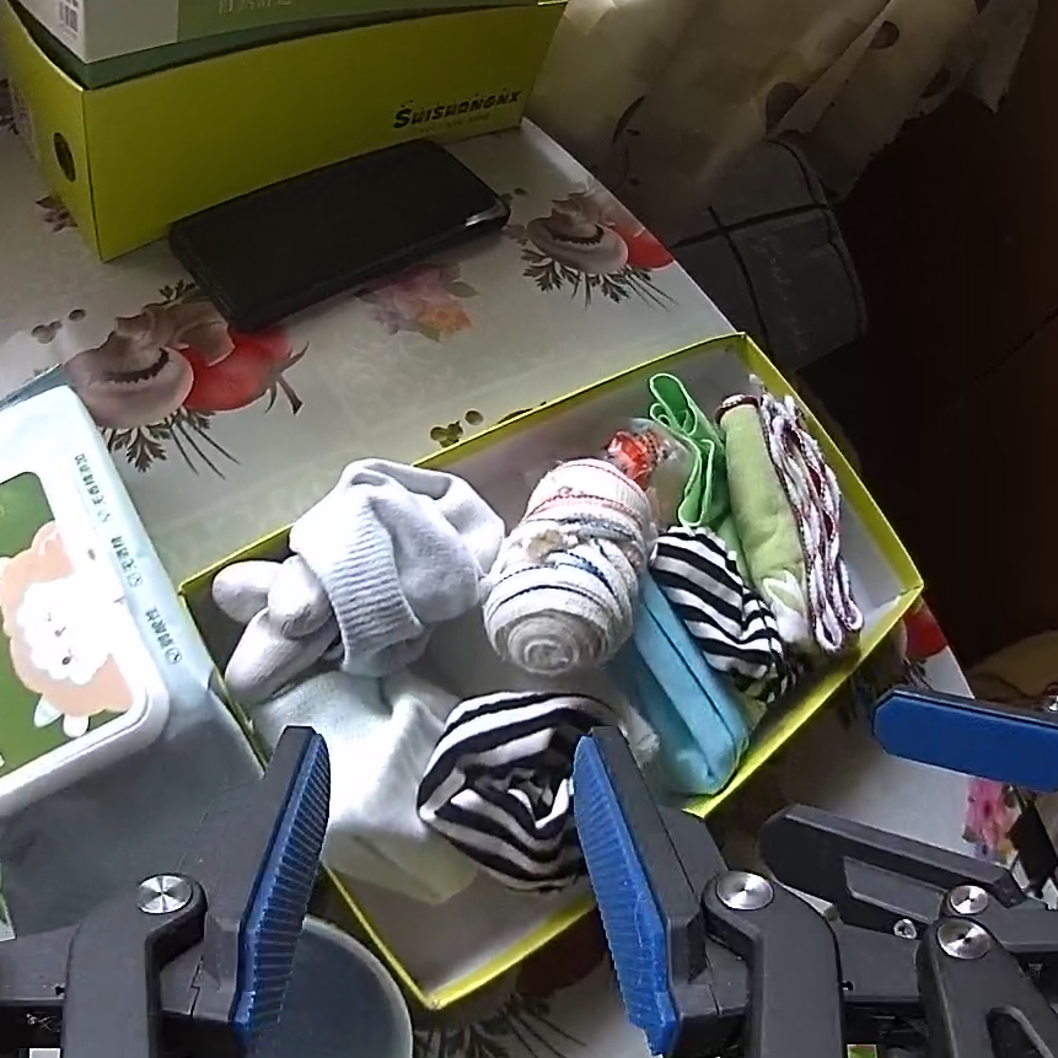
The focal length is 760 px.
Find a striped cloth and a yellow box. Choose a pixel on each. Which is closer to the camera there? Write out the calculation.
Striped cloth: at (494, 794), depth: about 19.8 cm
Yellow box: at (145, 150), depth: about 27.1 cm
Depths: 19.8 < 27.1
Closer: striped cloth
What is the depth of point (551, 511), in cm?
23.3
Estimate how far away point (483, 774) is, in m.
0.207
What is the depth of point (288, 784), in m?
0.102
